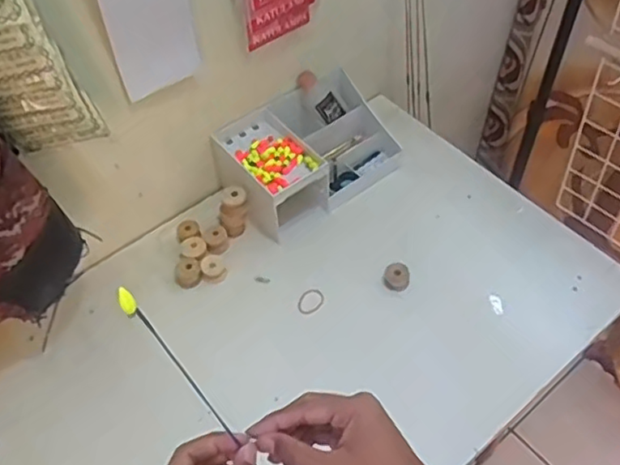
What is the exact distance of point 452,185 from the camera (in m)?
0.870

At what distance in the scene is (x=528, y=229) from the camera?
2.684 ft

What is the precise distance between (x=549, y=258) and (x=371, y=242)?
0.230 m

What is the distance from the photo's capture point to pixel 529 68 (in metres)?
1.151

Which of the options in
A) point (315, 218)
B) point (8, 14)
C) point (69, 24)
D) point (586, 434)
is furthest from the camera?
point (586, 434)

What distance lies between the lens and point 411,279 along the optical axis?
79.5cm

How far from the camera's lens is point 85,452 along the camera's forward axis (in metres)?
0.704

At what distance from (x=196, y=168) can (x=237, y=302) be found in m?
0.203

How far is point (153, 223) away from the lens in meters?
0.846

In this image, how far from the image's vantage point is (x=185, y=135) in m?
0.820

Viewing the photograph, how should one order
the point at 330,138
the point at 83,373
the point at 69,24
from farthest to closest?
the point at 330,138 > the point at 83,373 > the point at 69,24

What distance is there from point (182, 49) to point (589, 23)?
0.709 m

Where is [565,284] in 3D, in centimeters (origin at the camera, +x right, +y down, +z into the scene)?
(32.5, 6.7, 78.4)

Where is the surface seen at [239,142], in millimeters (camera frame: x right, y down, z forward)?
(-96, -124, 853)

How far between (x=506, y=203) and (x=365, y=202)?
0.191m

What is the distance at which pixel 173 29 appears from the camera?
2.220 ft

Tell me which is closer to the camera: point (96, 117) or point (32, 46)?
point (32, 46)

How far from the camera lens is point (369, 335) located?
2.530ft

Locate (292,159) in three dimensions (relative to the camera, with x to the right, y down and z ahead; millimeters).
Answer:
(-23, -95, 813)

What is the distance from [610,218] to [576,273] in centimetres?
36.7

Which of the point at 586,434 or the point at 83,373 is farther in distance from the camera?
the point at 586,434

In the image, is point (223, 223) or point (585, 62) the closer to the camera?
point (223, 223)

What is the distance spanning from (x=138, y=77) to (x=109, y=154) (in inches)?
4.11
